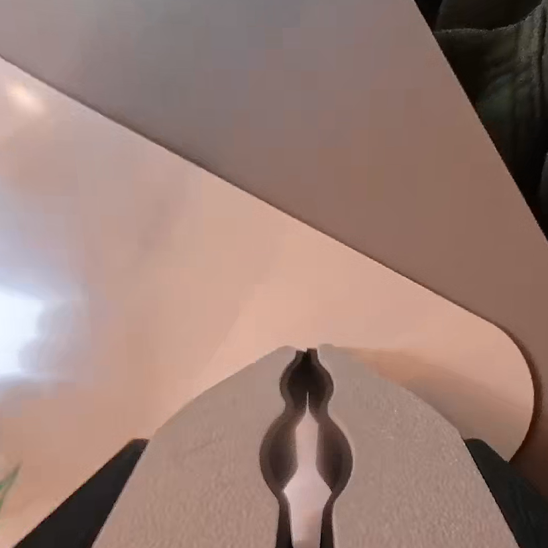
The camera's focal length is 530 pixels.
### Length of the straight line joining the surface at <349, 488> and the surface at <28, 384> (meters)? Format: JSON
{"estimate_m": 0.155}

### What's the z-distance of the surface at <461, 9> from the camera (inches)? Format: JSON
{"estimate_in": 8.3}

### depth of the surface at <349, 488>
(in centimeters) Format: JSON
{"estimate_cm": 7.9}

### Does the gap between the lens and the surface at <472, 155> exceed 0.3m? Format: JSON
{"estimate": false}

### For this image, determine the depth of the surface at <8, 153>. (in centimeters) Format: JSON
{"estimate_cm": 24.2}

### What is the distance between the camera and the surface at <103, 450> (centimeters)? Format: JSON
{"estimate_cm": 17.1}

